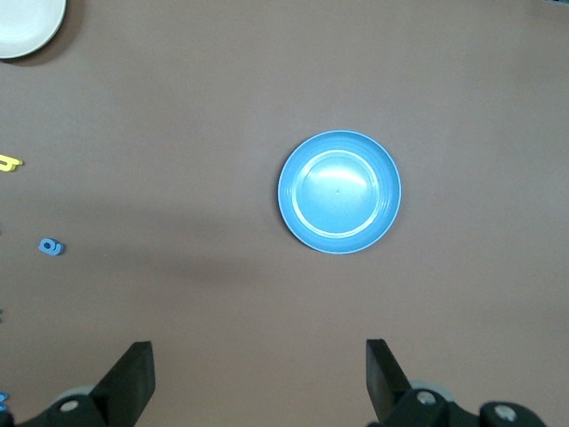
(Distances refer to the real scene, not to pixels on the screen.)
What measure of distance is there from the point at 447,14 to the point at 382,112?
0.619 ft

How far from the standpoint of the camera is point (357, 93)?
1.923 feet

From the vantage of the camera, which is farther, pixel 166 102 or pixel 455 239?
pixel 455 239

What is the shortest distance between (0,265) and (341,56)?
0.65 m

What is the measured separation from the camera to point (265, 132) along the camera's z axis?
585 millimetres

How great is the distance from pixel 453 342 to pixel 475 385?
9.1 centimetres

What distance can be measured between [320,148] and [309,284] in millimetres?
227

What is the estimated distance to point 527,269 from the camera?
62.2 cm

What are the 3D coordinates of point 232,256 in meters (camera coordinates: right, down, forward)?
(-0.086, 0.072, 0.600)

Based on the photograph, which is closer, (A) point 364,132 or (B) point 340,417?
(A) point 364,132

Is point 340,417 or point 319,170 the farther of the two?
point 340,417

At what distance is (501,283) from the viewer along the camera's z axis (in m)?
0.62

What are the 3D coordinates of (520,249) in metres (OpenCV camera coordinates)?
(0.408, 0.062, 0.618)

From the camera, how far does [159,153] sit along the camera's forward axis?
58.1 centimetres

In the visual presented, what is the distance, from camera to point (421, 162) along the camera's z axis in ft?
1.97

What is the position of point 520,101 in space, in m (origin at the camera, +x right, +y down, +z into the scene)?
(0.395, -0.188, 0.597)

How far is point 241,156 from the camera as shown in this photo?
58.7 centimetres

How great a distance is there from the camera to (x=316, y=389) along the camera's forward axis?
2.050 ft

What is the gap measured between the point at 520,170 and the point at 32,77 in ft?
2.66

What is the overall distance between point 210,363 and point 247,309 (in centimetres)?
11.5

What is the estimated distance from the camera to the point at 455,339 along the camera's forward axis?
627mm
